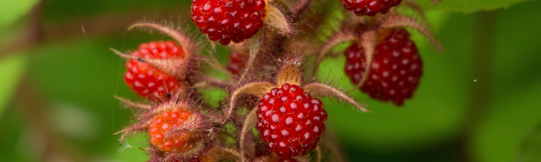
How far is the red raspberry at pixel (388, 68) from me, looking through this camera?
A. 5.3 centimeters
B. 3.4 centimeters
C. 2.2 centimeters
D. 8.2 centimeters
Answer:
D
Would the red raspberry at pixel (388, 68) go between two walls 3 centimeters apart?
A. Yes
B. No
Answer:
A
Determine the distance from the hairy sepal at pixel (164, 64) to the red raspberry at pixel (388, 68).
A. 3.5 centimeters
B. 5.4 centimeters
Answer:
A
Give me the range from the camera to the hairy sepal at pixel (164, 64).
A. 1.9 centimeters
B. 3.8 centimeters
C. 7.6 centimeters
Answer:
C
